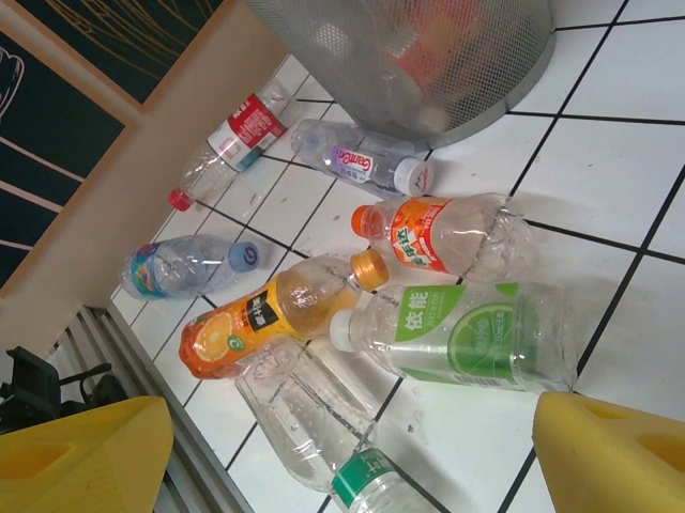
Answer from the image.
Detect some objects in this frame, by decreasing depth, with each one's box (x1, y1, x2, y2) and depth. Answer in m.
clear bottle blue cap: [228, 242, 260, 273], 0.436 m
clear bottle orange label: [180, 276, 298, 378], 0.366 m
orange juice bottle: [180, 249, 389, 378], 0.339 m
gray mesh trash bin: [246, 0, 553, 147], 0.335 m
clear bottle orange label: [391, 198, 451, 273], 0.302 m
clear bottle green label: [332, 449, 395, 508], 0.250 m
clear bottle green label: [395, 283, 518, 388], 0.243 m

